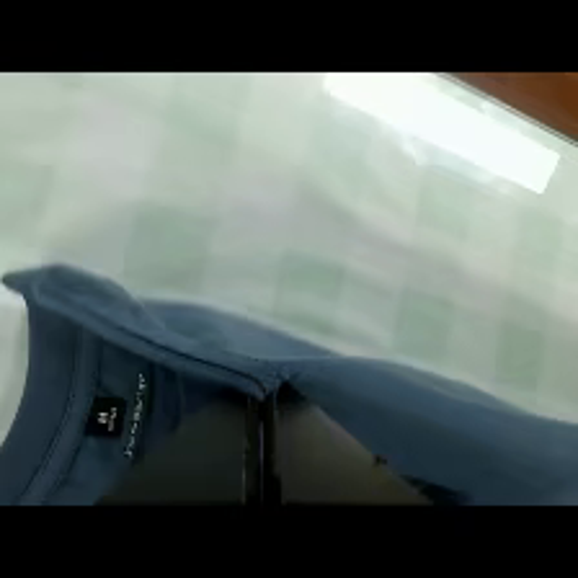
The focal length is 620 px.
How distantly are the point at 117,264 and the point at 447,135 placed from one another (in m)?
0.215

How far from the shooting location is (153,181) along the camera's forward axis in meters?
0.297

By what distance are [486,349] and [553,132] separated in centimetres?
15.9

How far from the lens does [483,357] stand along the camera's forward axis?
37.7 cm

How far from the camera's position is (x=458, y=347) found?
0.369m

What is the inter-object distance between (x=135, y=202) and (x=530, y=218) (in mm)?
257

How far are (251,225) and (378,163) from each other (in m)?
0.089

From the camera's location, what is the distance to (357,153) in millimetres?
348

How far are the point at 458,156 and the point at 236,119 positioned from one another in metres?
0.143

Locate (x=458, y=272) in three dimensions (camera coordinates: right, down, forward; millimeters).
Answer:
(114, -16, 373)

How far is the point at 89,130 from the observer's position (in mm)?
286

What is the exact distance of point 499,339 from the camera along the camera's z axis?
1.258 feet

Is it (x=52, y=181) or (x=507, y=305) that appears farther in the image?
(x=507, y=305)

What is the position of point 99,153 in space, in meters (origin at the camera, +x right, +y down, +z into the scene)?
(-0.079, -0.068, 0.288)

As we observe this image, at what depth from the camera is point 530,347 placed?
394 millimetres

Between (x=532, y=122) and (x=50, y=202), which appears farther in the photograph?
(x=532, y=122)

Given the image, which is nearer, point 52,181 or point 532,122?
point 52,181

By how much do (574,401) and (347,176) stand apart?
216mm

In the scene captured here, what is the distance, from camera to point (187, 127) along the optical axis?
0.307m

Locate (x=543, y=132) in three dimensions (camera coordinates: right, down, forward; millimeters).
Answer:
(182, -111, 413)

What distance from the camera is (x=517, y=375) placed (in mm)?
388
